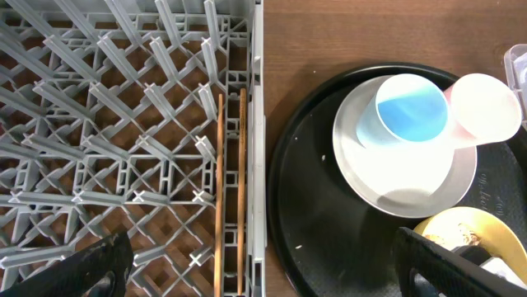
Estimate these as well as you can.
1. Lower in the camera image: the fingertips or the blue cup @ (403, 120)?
the fingertips
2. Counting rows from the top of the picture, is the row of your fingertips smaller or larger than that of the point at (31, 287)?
smaller
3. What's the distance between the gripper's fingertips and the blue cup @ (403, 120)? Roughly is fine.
roughly 11 inches
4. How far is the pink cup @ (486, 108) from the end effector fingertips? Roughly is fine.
roughly 12 inches
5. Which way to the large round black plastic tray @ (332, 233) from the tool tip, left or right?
right
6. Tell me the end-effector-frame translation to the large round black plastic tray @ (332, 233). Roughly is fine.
right 3 inches / down 6 inches / forward 7 inches
